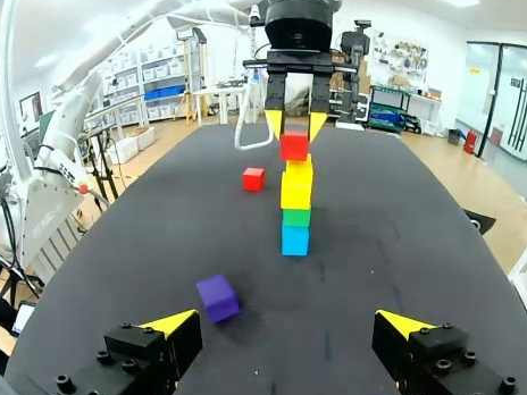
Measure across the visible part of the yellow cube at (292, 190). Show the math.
Actual span ≈ 3.0 cm
Edges: (282, 190), (312, 192)
Apparent span = √((312 − 282)² + (192 − 190)²) = 30 px
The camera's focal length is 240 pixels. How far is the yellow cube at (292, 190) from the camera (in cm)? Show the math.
Depth = focal length × actual span / apparent span = 240 × 3.0 / 30 = 24.0 cm
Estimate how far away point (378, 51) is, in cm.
304.8
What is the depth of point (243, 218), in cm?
33.3
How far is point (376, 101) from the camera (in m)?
3.38
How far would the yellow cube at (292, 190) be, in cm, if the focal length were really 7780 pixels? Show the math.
Depth = focal length × actual span / apparent span = 7780 × 3.0 / 30 = 778.0 cm
